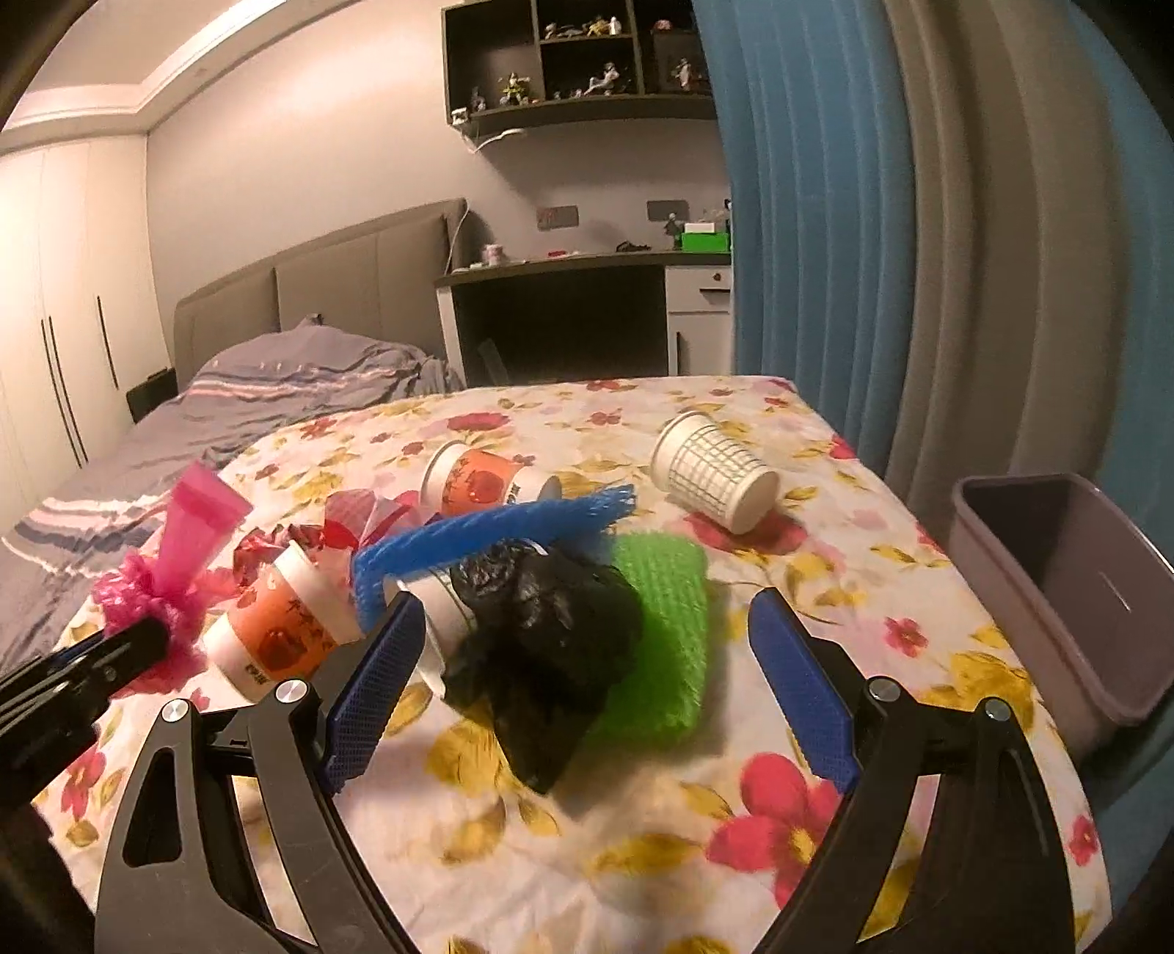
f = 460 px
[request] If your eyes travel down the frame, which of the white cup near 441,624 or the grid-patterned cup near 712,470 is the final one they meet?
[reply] the white cup
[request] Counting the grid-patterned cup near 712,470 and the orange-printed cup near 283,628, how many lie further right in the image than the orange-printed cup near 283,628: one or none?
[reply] one
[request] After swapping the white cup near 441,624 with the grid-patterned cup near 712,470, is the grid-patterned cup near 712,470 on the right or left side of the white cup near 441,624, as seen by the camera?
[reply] left
